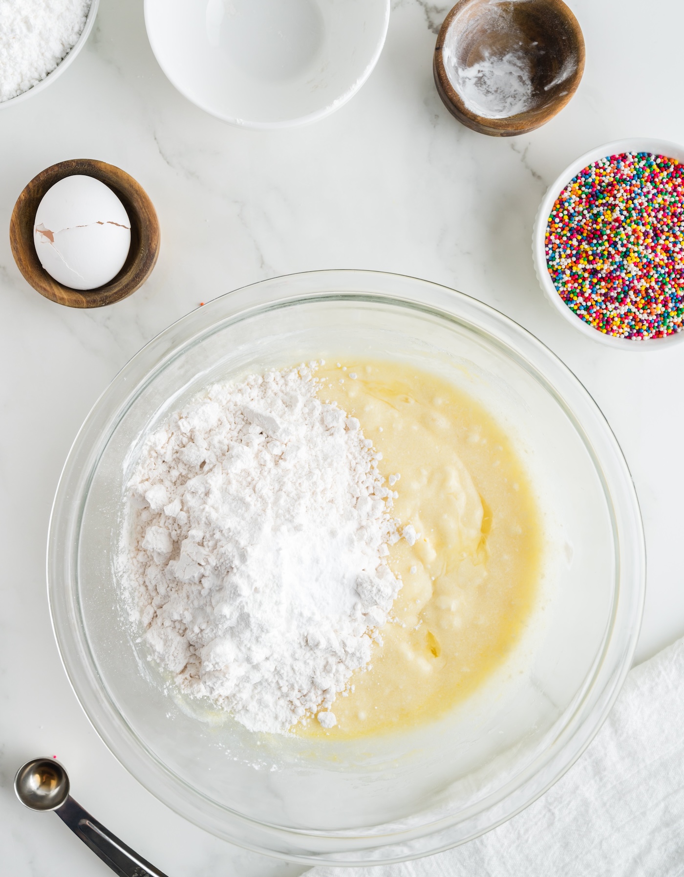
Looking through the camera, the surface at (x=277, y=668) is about thirty-two centimetres away.
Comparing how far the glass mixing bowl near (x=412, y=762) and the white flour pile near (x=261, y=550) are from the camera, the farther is the glass mixing bowl.
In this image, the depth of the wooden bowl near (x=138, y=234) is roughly thirty-four centimetres.
